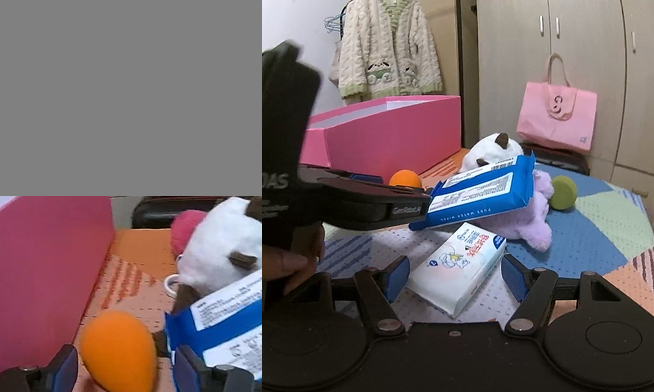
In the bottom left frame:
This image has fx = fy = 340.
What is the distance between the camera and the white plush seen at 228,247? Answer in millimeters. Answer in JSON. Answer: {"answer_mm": 214}
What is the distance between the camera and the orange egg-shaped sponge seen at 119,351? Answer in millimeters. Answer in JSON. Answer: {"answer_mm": 169}
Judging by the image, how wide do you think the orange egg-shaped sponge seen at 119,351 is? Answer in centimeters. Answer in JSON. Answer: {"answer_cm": 4.7}
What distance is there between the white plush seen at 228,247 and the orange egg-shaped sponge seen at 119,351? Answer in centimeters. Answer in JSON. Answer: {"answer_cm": 10.1}
